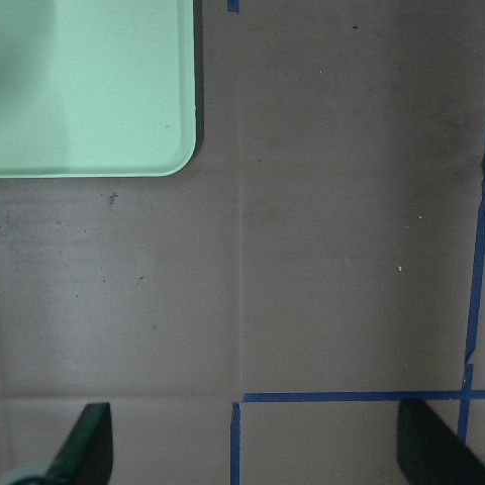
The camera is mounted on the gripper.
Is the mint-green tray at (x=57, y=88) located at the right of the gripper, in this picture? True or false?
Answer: false
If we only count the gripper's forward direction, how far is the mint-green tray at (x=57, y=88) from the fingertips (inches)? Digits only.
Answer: 11.1
